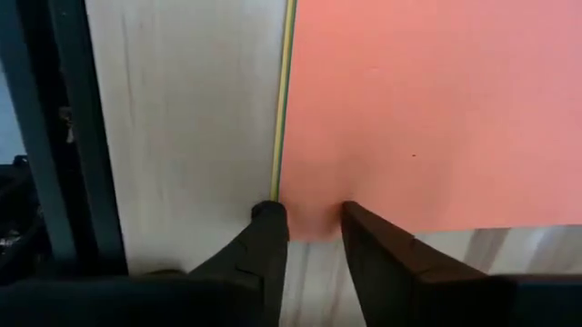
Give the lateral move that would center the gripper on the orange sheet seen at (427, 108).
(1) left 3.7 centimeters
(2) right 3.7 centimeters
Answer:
2
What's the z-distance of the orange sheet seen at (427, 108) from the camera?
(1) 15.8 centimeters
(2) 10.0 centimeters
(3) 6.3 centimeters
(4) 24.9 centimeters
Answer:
2
